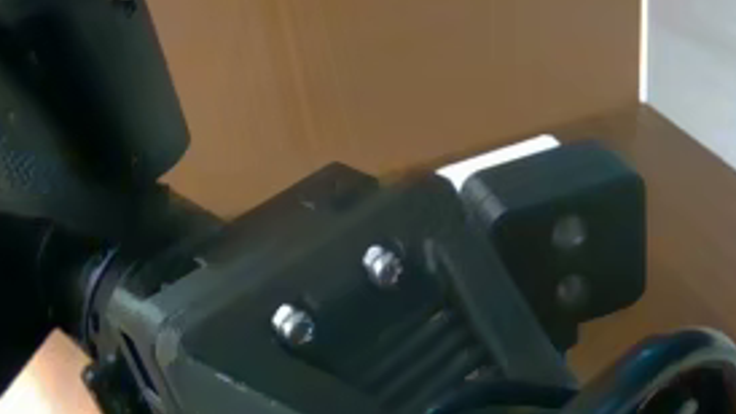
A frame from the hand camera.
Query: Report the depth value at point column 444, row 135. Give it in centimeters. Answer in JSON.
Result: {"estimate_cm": 106.2}
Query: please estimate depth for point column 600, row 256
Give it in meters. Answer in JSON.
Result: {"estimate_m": 0.229}
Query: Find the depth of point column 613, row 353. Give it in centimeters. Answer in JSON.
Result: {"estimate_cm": 73.9}
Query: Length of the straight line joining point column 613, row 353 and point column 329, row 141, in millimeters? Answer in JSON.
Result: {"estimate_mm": 432}
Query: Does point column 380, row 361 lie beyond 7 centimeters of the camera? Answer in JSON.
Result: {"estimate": true}
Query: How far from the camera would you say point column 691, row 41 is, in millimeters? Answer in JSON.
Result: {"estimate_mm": 978}
